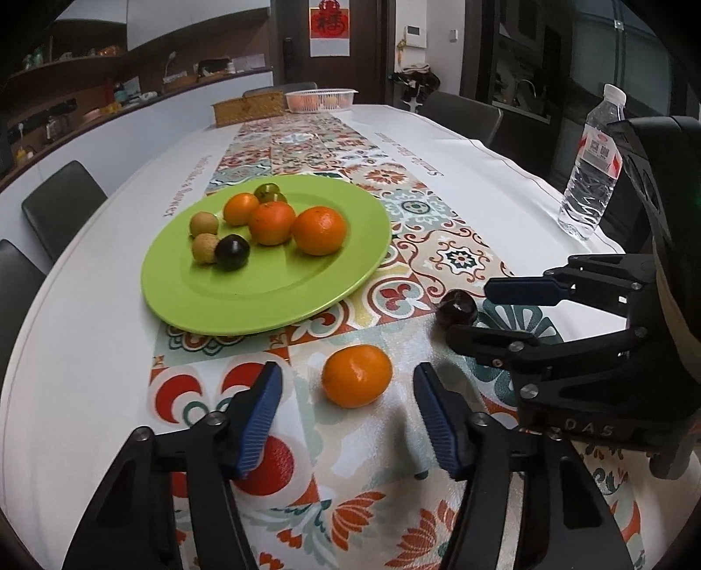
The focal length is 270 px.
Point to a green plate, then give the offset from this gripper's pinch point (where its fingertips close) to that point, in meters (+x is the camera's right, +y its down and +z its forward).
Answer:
[272,303], offset (-0.046, -0.031, 0.031)

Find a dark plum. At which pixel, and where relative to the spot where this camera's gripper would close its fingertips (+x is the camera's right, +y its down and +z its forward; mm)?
(458, 308), offset (65, -29, 19)

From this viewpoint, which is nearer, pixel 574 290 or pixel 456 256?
pixel 574 290

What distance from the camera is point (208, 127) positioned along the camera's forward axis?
0.79m

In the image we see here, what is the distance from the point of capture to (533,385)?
77 millimetres

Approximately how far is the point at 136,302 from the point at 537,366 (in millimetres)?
276

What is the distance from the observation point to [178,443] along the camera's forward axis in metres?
0.06

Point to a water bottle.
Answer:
(592, 171)

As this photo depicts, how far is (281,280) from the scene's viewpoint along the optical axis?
0.617 feet

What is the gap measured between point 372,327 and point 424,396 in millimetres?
70

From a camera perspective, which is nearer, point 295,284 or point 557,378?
point 557,378

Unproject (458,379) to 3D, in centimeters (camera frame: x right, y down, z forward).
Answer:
(6.3, 4.7, 14.0)

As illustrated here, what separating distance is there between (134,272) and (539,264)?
1.321 ft

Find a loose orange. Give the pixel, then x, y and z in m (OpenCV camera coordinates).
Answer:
(357, 376), at (0.005, 0.035, 0.117)

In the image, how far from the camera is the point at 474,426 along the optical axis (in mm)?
72

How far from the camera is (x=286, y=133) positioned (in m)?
0.53

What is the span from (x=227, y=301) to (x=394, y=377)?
4.55 inches

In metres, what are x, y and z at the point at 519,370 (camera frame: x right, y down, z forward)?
(0.071, 0.030, 0.093)

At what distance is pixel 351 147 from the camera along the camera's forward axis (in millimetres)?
430

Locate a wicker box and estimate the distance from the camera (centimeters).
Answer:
(250, 110), 72.3 centimeters

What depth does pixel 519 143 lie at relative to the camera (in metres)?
1.65
